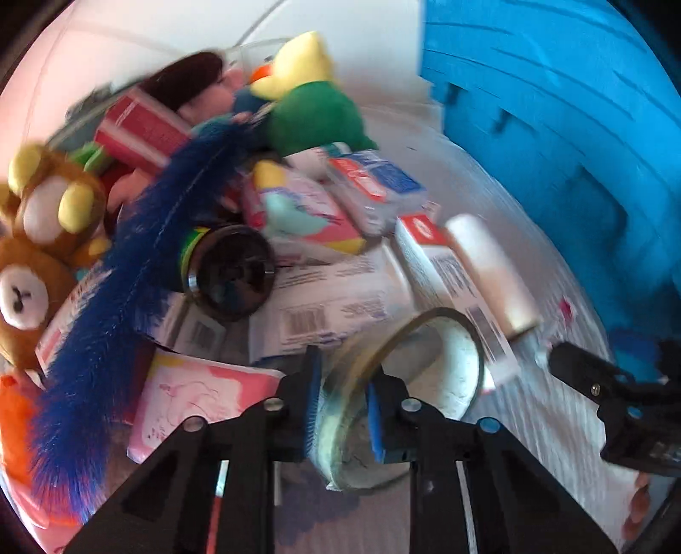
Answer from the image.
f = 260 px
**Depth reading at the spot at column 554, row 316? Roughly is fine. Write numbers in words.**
eighteen centimetres

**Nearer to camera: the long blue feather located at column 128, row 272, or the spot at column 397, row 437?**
the spot at column 397, row 437

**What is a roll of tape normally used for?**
Sealing or sticking things together.

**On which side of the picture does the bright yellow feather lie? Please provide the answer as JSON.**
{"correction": "The feather is blue, not bright yellow.", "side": "left"}

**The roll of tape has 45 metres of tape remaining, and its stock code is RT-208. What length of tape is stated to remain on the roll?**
45 metres.

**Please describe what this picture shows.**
A black gripper is positioned at a roll of tape amid a cluttered pile of small boxes, plush toys, a dark-lidded jar and a feather, with a large blue plastic object to the right.

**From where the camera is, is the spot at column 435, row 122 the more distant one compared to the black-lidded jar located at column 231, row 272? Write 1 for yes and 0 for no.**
1

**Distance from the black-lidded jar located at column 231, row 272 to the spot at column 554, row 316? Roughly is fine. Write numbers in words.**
twenty-six centimetres

